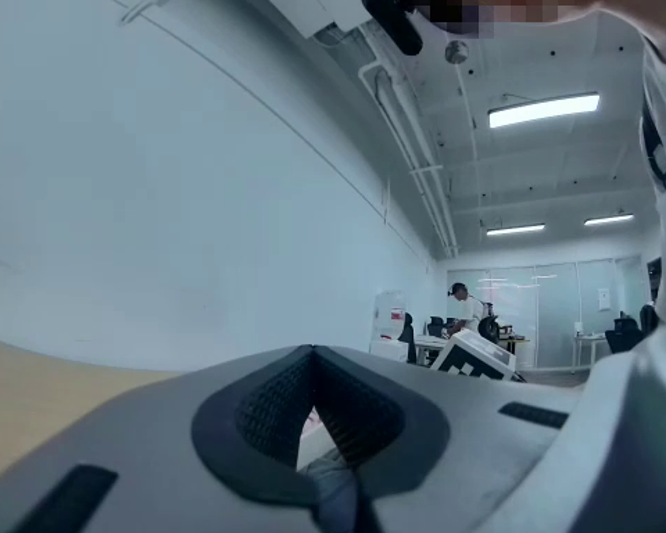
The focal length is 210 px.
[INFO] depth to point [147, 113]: 50 cm
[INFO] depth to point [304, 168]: 127 cm
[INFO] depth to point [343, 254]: 164 cm
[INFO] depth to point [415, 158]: 215 cm
